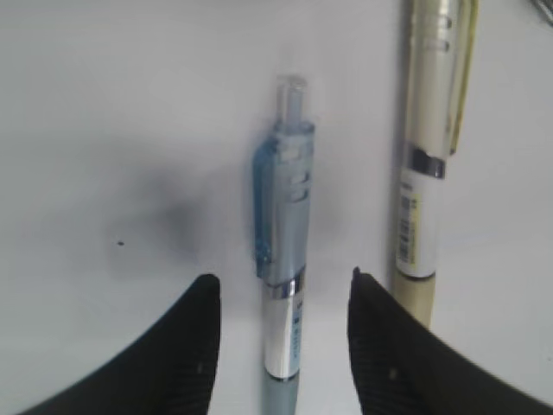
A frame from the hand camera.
- how far to the blue pen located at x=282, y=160 from gripper tips in each direction
- Left 0.1 cm, up 4.1 cm, forward 0.5 cm.
